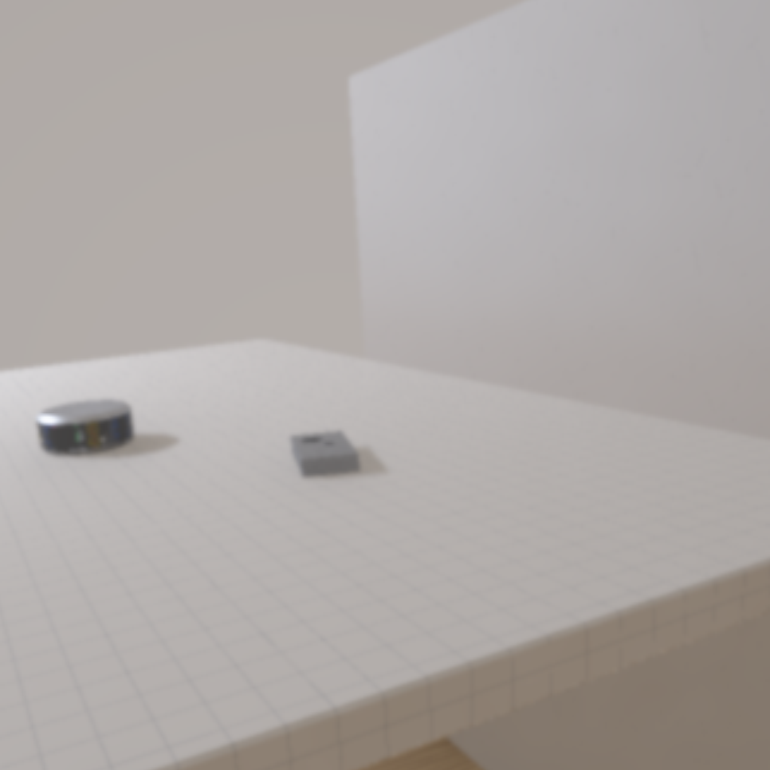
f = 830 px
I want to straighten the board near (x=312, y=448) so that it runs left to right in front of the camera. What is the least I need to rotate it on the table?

about 78°

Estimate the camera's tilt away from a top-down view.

about 80°

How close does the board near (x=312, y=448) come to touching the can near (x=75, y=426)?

about 16.6 centimeters

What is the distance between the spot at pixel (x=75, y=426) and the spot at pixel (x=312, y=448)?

about 22.6 centimeters

